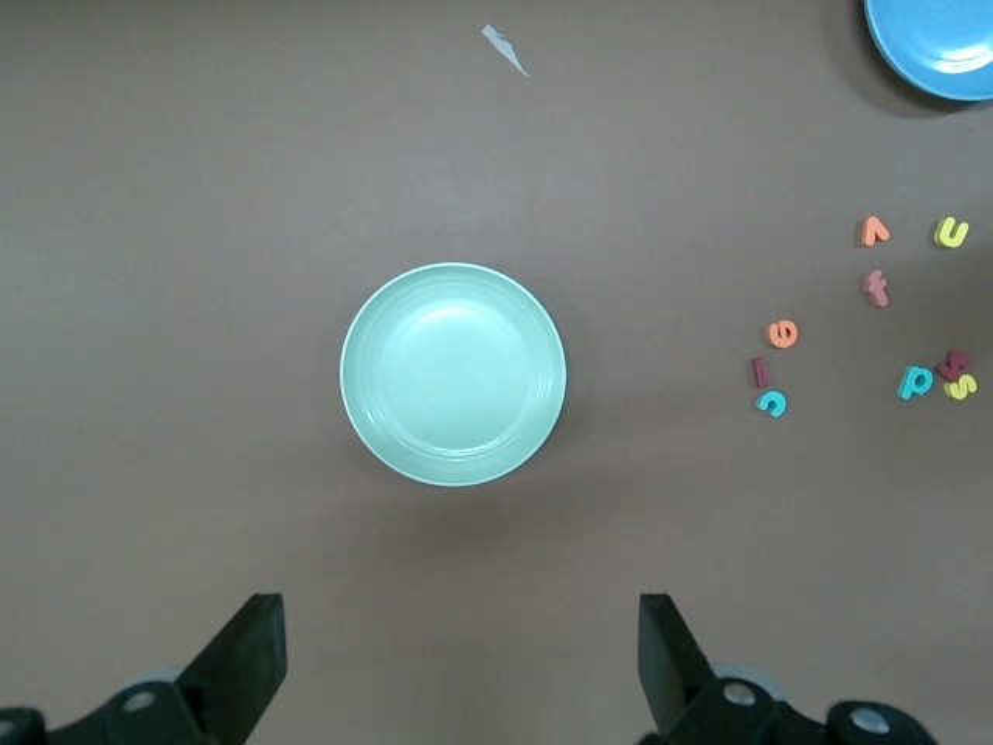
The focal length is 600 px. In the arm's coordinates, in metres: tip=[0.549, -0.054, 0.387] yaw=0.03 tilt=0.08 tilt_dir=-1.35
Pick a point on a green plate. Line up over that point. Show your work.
Green plate: pixel (453, 374)
Spot straight below the gripper: (484, 377)
Offset right in the picture ≈ -0.027 m
Offset up in the picture ≈ 0.003 m
Picture right, in the arm's axes = (cos(yaw), sin(yaw)) = (cos(0.03), sin(0.03)) = (1.000, 0.030)
Picture up, in the arm's axes = (-sin(yaw), cos(yaw)) = (-0.030, 1.000)
Move = offset right · picture right + offset up · picture up = -0.027 · (1.000, 0.030) + 0.003 · (-0.030, 1.000) = (-0.027, 0.002) m
New position = tip + move = (0.549, -0.054) + (-0.027, 0.002) = (0.522, -0.052) m
Distance to move = √((-0.027)² + 0.002²) = 0.027 m
Already lined up (within 0.02 m)? 0.027 ≥ 0.02, so no
